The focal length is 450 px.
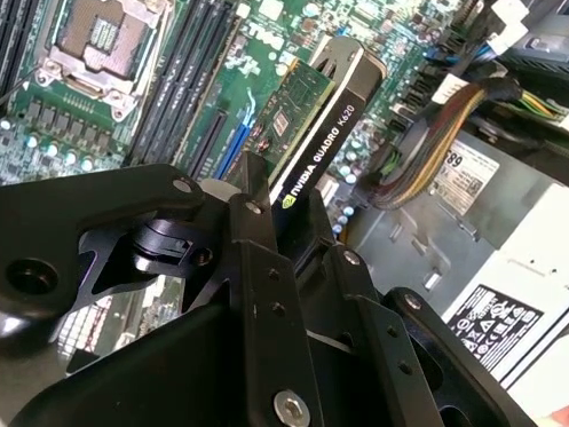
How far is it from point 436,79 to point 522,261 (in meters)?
0.15

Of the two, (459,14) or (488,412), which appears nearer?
(488,412)

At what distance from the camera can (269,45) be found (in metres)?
0.32

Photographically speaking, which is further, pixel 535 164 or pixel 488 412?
pixel 535 164

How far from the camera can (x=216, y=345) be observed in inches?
3.08

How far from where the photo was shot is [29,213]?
0.07 metres

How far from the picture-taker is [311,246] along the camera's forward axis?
137 millimetres

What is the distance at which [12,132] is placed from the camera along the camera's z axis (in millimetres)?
318

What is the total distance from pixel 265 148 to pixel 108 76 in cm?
20.4

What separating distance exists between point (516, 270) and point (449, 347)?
17.3cm

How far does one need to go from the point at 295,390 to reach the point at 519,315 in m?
0.24

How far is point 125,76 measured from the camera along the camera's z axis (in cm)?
31.1

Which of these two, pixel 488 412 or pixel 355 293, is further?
pixel 355 293

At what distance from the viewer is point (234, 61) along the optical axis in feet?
1.05

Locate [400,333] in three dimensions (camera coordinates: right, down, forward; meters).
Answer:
(0.024, 0.025, 0.096)

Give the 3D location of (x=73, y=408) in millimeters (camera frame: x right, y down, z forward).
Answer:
(-26, 24, 55)

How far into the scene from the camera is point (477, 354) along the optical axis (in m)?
0.28

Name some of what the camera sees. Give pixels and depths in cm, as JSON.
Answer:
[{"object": "gpu", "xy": [322, 134], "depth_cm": 13.9}]
